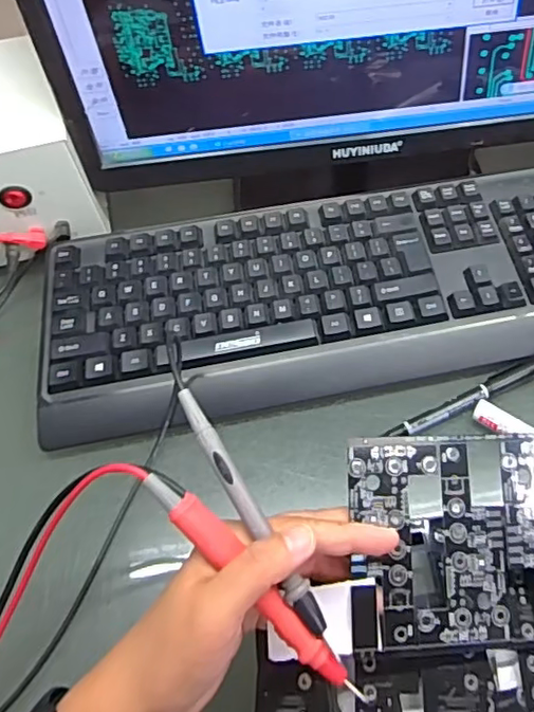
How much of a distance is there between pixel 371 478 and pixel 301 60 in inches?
11.16

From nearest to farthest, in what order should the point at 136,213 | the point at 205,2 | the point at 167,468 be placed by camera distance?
1. the point at 205,2
2. the point at 167,468
3. the point at 136,213

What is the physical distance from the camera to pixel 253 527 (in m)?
0.308

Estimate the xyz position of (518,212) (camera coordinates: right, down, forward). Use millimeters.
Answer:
(203, -115, 449)

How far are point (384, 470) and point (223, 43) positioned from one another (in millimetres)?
294

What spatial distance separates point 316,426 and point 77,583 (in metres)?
0.169

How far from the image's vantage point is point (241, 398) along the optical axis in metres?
0.435

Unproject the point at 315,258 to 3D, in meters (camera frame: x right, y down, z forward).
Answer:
(0.038, -0.076, 0.449)

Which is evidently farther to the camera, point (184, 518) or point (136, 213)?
point (136, 213)

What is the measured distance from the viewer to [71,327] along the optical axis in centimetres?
44.8

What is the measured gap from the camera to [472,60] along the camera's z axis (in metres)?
0.396

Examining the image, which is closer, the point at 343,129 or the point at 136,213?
the point at 343,129

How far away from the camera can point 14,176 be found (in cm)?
44.2

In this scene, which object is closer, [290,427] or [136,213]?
[290,427]

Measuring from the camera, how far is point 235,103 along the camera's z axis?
0.732 m

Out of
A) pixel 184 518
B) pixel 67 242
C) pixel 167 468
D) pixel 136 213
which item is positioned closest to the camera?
pixel 184 518

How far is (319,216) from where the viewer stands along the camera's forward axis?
46.5cm

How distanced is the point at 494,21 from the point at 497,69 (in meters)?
0.038

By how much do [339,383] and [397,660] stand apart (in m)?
0.169

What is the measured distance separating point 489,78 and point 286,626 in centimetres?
38.2

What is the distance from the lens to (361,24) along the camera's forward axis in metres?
0.376

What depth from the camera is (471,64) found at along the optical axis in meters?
0.398

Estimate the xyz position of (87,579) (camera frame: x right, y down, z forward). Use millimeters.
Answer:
(-103, 126, 397)
